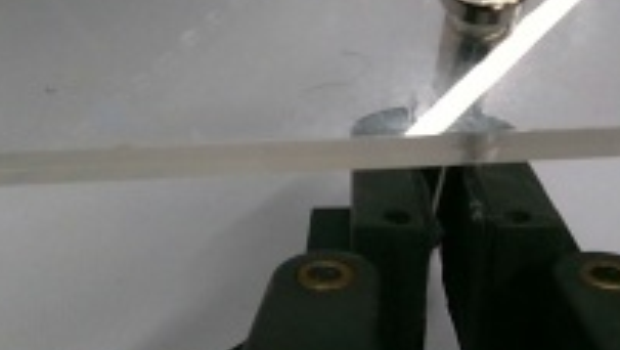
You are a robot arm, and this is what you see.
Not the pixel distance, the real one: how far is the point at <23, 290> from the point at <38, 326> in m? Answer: 0.007 metres.
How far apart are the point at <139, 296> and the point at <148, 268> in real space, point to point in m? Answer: 0.005 metres.
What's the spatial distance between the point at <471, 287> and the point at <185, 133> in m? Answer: 0.066 metres.
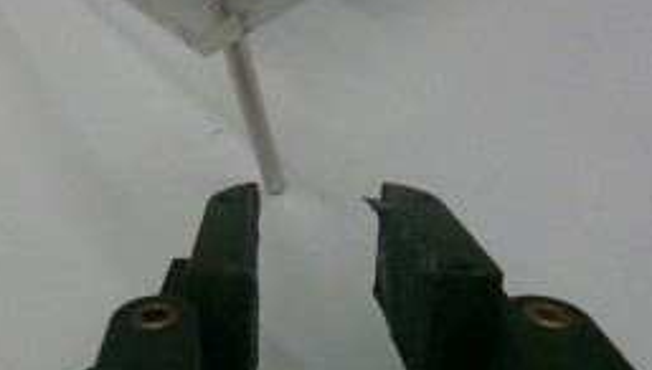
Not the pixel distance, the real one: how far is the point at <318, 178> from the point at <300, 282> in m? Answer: 0.035 metres.
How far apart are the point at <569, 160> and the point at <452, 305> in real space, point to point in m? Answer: 0.121 metres.
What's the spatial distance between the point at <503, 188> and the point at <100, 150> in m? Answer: 0.124 metres.
